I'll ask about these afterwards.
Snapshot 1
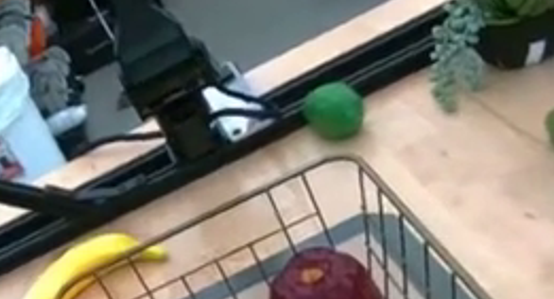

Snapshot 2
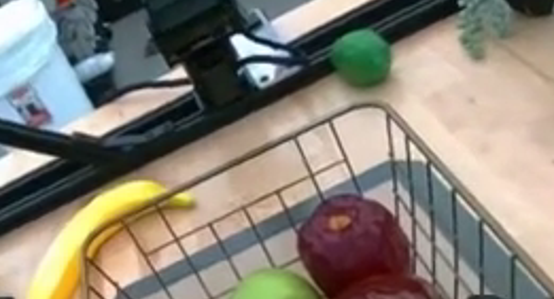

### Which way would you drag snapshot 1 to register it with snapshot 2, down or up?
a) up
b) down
a)

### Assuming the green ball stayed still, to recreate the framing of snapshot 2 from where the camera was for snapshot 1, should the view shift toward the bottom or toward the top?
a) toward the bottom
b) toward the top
a)

